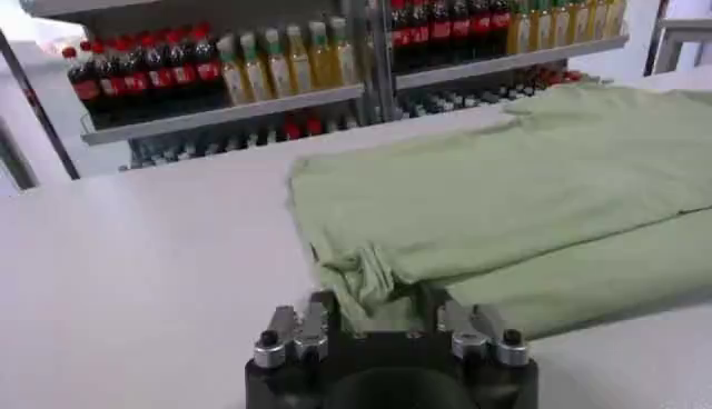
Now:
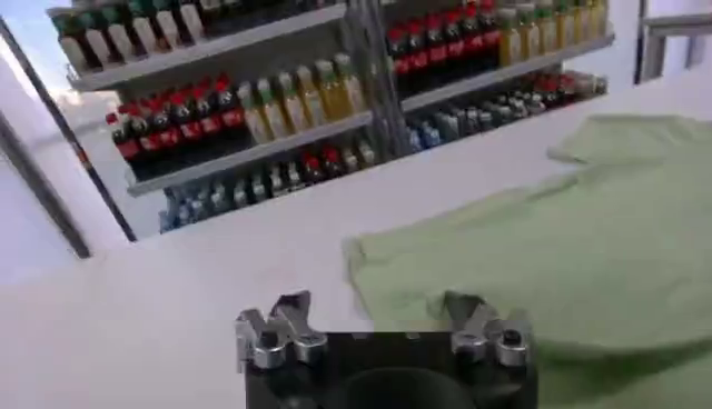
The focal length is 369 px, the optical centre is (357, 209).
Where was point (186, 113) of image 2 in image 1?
[156, 59]
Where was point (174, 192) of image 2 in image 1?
[139, 148]
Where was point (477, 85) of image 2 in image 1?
[479, 70]
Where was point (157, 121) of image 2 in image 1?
[122, 63]
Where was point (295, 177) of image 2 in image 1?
hidden
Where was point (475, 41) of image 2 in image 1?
[482, 22]
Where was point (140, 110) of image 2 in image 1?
[105, 49]
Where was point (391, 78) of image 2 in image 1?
[388, 54]
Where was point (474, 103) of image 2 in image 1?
[474, 93]
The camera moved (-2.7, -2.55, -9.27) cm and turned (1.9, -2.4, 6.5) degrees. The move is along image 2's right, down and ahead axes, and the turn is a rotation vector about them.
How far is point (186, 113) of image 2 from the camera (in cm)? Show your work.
In image 1: (156, 59)
Lens distortion: small
Without the rotation = (156, 59) rotated by (-1.9, 2.4, -6.5) degrees = (163, 98)
Shift in x = 163 - 186 = -23 px
Pixels from centre = 163 - 357 = -194 px
Depth = (focal length * move right - pixels from centre * move ahead) / shift = (369 * (-2.7) - (-194) * (-9.27)) / (-23) = (-996.3 - 1798.38) / (-23) = -2794.68 / (-23) = 121.5 cm
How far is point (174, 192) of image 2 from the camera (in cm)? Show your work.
In image 1: (139, 148)
Lens distortion: small
Without the rotation = (139, 148) rotated by (-1.9, 2.4, -6.5) degrees = (155, 185)
Shift in x = 155 - 174 = -19 px
Pixels from centre = 155 - 357 = -202 px
Depth = (focal length * move right - pixels from centre * move ahead) / shift = (369 * (-2.7) - (-202) * (-9.27)) / (-19) = (-996.3 - 1872.54) / (-19) = -2868.84 / (-19) = 151.0 cm
